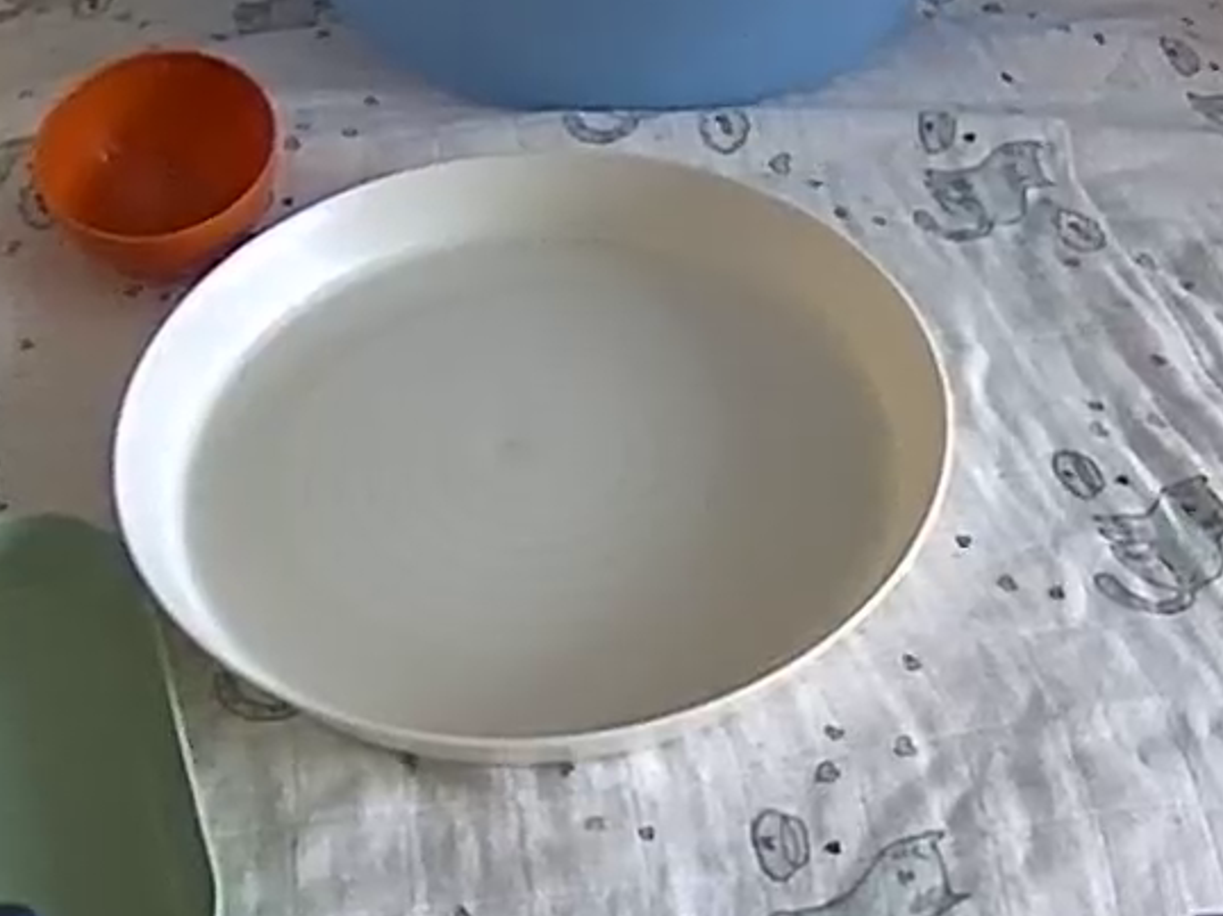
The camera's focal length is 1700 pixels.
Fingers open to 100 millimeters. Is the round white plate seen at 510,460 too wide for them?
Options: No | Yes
Yes
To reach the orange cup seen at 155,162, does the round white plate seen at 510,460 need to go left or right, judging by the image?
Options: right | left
left
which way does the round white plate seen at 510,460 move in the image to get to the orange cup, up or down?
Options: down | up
up
